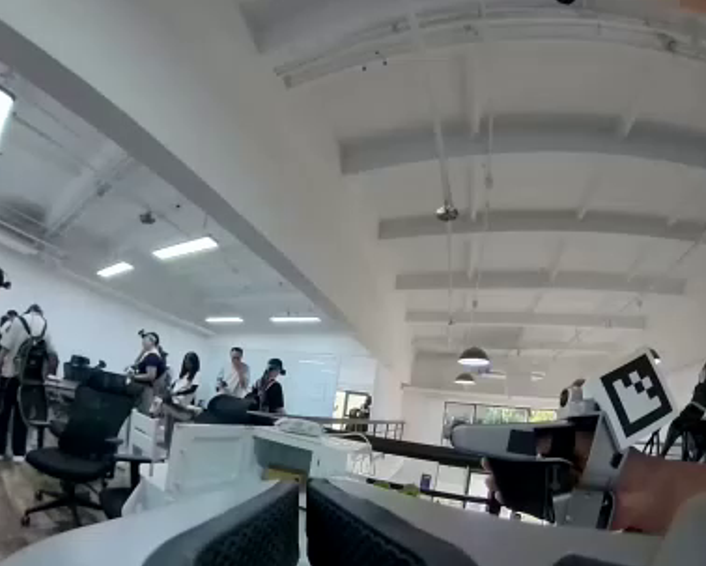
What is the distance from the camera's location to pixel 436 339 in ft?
20.993

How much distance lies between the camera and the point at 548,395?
5.385 metres

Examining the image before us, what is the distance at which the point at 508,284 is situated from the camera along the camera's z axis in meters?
4.851

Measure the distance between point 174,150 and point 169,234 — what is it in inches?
154.54

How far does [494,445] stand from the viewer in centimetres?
21.4

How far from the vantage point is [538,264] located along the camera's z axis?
4542 mm

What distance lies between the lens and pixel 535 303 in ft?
17.719

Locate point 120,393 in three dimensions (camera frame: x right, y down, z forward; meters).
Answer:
(-1.802, 0.803, 1.623)

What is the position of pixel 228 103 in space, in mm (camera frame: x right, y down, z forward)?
(-702, -1130, 1534)

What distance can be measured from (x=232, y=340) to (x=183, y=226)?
11.412 ft

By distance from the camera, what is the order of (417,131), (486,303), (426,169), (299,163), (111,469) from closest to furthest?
(111,469) < (299,163) < (417,131) < (426,169) < (486,303)

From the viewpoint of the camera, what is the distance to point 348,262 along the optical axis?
11.011 feet

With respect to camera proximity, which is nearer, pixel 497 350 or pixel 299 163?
pixel 299 163

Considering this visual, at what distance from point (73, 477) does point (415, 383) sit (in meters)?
6.191

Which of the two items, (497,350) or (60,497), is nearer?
(60,497)

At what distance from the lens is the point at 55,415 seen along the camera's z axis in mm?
2693

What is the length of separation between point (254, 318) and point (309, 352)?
1700 mm

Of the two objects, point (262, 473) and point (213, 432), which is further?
point (262, 473)

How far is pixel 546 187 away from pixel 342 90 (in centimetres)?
256.3

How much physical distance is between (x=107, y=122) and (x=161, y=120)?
251 mm

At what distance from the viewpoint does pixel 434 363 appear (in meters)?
6.252

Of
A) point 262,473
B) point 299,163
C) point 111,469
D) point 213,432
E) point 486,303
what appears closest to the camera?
point 213,432

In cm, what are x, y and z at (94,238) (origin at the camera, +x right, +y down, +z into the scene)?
(-502.3, -115.2, 428.4)
